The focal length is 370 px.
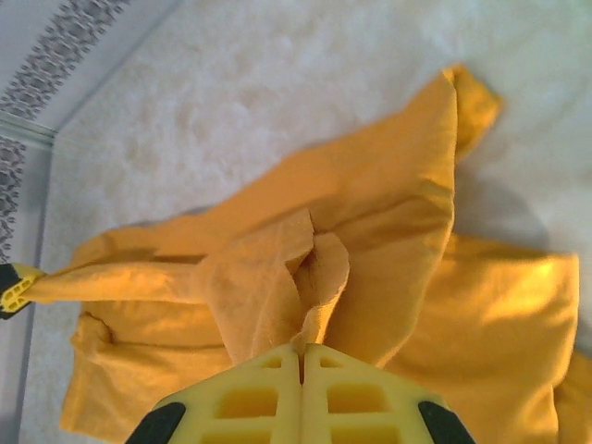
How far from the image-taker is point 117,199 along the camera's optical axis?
55.8cm

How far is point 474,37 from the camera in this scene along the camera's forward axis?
254mm

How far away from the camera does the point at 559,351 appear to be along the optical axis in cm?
18.1

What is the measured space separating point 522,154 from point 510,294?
88mm

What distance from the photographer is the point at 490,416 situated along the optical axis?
0.633ft

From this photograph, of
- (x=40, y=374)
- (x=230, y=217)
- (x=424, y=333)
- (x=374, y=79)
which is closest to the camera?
(x=424, y=333)

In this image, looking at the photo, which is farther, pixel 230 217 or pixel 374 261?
pixel 230 217

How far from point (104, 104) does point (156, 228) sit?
14.02 inches

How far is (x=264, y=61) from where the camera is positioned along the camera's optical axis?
1.300 ft

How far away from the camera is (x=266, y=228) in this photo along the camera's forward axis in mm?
327

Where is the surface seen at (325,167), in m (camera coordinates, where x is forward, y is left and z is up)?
(0.305, -0.024, 0.049)

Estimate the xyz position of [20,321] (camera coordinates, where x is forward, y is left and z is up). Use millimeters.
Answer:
(728, 557, -193)

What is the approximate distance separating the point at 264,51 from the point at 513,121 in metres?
0.275

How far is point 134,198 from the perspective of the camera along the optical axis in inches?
20.53

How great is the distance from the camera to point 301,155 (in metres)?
0.325

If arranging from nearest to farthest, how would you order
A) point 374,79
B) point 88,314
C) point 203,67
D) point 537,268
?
point 537,268 < point 374,79 < point 203,67 < point 88,314

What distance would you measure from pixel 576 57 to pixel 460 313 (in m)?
0.166

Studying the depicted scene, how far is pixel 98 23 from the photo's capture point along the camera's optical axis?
0.616m

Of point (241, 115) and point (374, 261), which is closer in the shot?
point (374, 261)

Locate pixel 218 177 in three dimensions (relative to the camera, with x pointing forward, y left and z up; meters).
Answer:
(0.407, 0.087, 0.055)

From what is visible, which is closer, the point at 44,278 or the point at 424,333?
the point at 424,333

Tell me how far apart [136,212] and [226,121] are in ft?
0.655

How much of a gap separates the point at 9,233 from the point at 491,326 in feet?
2.975
